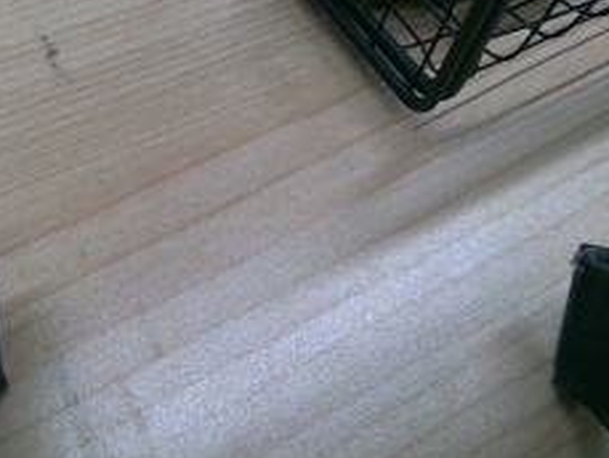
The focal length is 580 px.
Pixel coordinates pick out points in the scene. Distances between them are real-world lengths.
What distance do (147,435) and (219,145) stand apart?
0.058 metres

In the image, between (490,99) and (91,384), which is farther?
(490,99)

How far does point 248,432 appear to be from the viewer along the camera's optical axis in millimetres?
93

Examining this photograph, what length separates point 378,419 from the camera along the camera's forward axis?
9.7cm

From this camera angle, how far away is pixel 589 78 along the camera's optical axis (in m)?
0.137

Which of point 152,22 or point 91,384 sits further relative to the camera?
point 152,22

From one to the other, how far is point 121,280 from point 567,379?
0.253ft

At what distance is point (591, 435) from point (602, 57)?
0.084m

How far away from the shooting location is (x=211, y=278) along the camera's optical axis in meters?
0.104

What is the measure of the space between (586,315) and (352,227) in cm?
4.1

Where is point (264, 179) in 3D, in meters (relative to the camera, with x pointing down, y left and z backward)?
(-0.010, 0.008, -0.115)

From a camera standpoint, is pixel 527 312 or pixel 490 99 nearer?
pixel 527 312

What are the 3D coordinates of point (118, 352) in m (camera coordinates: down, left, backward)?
(0.021, 0.032, -0.095)

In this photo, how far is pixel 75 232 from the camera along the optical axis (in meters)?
0.104

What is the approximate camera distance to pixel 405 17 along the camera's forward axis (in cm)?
13.8

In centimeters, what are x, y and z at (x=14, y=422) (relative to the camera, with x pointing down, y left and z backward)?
(3.1, 4.7, -8.8)

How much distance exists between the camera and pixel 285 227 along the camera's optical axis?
11.0cm

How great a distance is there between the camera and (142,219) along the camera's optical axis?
0.107m

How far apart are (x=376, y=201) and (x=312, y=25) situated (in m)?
0.047

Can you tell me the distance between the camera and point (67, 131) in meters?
0.114

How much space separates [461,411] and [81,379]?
0.207 feet
